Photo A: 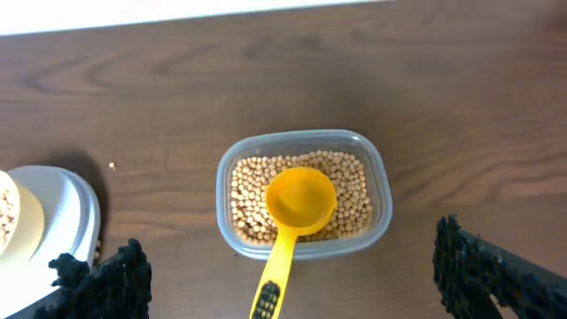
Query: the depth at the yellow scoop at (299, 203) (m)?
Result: Around 0.273 meters
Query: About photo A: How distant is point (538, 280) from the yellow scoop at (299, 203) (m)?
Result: Around 0.215 meters
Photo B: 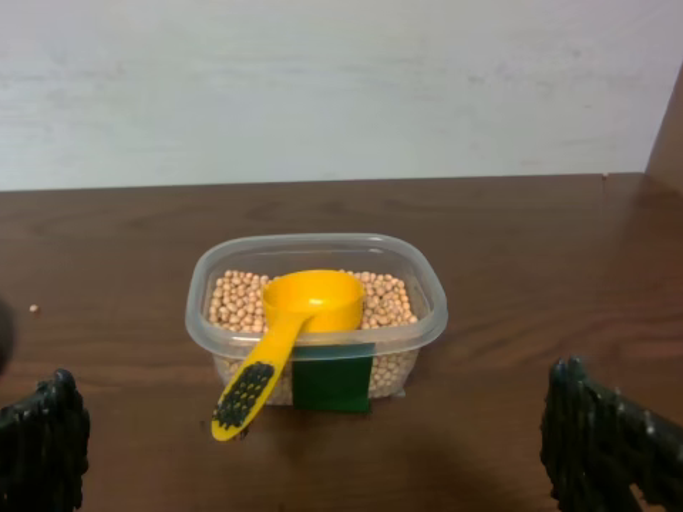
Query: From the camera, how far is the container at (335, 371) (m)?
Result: Around 0.271 meters
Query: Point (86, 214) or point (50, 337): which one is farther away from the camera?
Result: Point (86, 214)
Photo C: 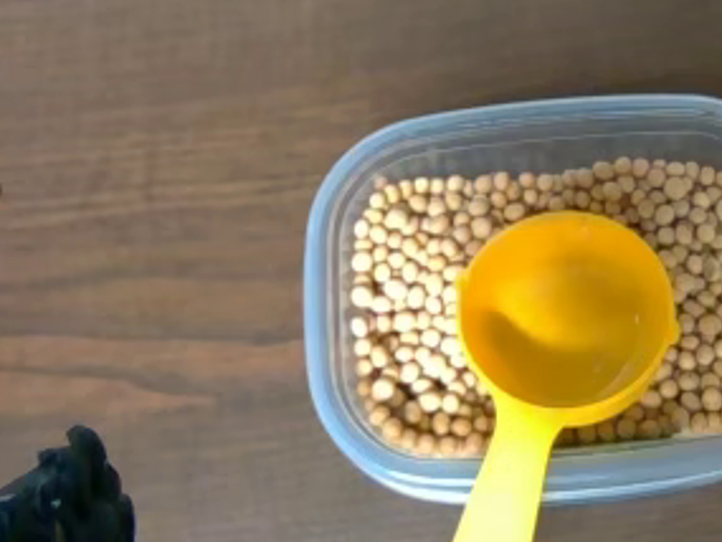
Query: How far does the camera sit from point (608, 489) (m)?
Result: Around 0.228 meters
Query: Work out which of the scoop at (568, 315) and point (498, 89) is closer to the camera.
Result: The scoop at (568, 315)
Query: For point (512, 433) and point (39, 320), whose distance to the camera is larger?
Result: Point (39, 320)
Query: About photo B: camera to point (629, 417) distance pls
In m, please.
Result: Around 0.076 meters
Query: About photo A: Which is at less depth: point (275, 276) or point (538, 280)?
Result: Point (538, 280)
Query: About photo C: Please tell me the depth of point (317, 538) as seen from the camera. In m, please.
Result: Around 0.307 meters
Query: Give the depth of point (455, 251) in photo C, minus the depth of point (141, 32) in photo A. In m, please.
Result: -0.189 meters
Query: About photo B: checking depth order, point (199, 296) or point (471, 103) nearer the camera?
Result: Point (199, 296)
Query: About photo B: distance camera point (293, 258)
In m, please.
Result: Around 0.340 meters
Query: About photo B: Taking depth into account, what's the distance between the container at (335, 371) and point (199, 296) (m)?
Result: Around 0.095 meters
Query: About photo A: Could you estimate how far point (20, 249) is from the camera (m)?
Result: Around 0.256 meters
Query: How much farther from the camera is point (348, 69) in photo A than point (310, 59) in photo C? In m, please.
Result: 0.060 meters
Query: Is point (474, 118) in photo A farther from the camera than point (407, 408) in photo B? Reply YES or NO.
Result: YES
